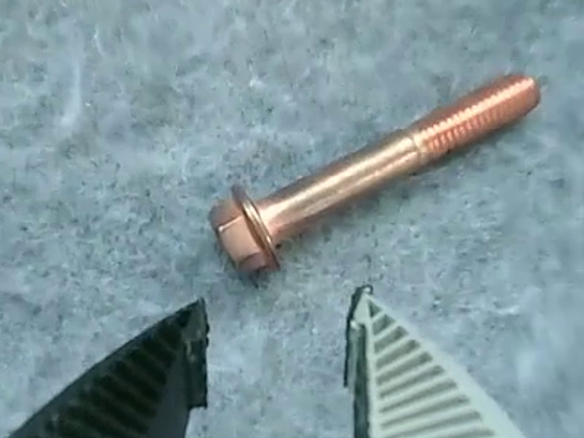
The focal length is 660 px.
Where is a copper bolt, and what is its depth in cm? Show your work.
Pixel: (363, 172)
Edges: (221, 246), (505, 76)
Size in pixels = √((505 − 221)² + (246 − 76)²) = 331 px
True size ≈ 7.1 cm
Depth = focal length × true size ÷ size in pixels = 660 × 7.1 ÷ 331 = 14.2 cm
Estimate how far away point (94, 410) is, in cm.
9.9
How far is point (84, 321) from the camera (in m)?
0.148
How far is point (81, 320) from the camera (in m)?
0.148
